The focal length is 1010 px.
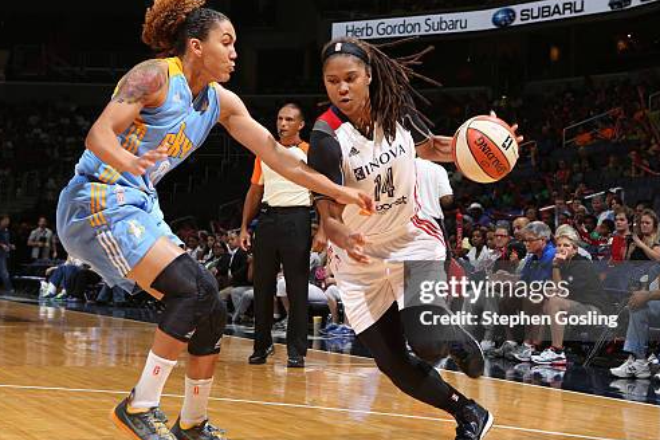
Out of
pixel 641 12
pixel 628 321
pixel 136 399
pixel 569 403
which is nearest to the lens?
pixel 136 399

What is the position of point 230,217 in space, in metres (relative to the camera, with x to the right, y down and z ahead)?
(-2.46, -0.05, 24.99)

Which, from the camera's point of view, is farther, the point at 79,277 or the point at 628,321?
the point at 79,277

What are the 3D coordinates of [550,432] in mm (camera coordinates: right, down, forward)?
(1196, 1152, 5505)

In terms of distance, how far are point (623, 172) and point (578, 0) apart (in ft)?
21.5

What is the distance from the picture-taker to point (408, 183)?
15.6 feet

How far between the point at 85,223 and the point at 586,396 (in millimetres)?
4247

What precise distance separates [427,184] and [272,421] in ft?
8.47

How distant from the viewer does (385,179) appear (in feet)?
15.5

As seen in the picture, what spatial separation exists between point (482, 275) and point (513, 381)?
112 inches

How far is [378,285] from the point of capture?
4773 mm

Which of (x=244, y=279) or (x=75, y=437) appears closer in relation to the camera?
(x=75, y=437)

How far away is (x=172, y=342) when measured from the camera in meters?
4.26

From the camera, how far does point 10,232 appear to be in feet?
83.4

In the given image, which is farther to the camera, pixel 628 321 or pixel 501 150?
pixel 628 321

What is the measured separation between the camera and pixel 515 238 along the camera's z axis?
1108cm

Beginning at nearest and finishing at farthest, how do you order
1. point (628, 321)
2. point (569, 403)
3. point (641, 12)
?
point (569, 403), point (628, 321), point (641, 12)

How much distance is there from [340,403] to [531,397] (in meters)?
1.46

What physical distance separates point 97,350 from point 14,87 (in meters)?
26.5

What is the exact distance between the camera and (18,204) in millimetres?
29481

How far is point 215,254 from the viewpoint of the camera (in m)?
15.5

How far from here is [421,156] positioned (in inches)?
199

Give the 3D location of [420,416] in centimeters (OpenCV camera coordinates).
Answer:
(53, 115, 597)
